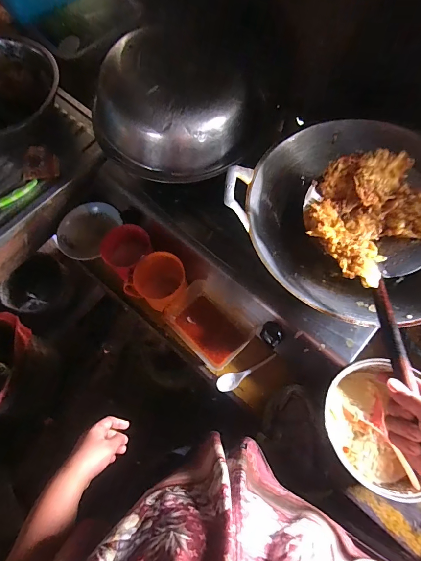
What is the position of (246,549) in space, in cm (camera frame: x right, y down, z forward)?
(2.8, 20.9, 26.0)

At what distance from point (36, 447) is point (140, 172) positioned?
1221mm

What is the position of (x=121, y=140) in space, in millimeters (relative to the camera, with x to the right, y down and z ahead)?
(-175, -273, 654)

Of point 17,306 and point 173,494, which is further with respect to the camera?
point 17,306

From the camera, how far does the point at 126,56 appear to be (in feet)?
2.035

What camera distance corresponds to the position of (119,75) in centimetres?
61.9

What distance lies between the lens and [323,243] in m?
0.527

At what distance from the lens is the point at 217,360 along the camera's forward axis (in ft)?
2.291

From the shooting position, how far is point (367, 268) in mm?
492

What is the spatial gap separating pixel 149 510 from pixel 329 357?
15.90 inches

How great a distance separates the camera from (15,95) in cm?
81.4

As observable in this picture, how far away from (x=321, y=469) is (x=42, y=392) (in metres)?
1.184

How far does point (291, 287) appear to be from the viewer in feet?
1.715

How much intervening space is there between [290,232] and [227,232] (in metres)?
0.135

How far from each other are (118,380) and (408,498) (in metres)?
1.106

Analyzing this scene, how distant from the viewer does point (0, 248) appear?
748 millimetres

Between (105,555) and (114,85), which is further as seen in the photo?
(114,85)

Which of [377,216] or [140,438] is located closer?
[377,216]

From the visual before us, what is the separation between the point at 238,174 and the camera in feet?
1.864

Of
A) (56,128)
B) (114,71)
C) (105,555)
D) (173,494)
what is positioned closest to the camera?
(105,555)

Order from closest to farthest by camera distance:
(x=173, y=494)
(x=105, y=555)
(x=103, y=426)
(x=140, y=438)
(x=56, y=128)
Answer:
1. (x=105, y=555)
2. (x=173, y=494)
3. (x=103, y=426)
4. (x=56, y=128)
5. (x=140, y=438)

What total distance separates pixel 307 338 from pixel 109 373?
1.012 meters

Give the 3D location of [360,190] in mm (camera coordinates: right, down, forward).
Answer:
(245, -147, 545)
